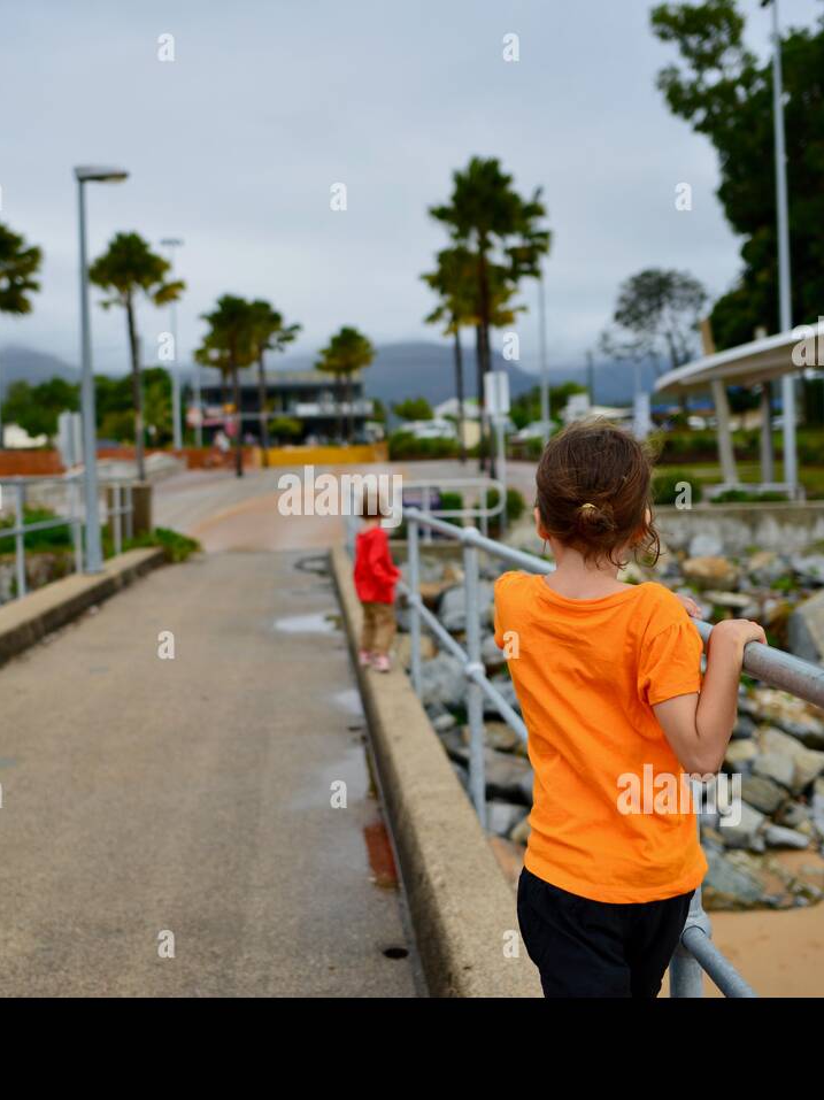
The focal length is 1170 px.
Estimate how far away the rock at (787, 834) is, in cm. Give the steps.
Edges: (764, 834), (811, 842)
Real span ≈ 34.7 cm
Apparent span = √((811 − 764)² + (842 − 834)²) = 48 px
Distance from the camera = focal length × real span / apparent span = 1170 × 34.7 / 48 = 845.8 cm
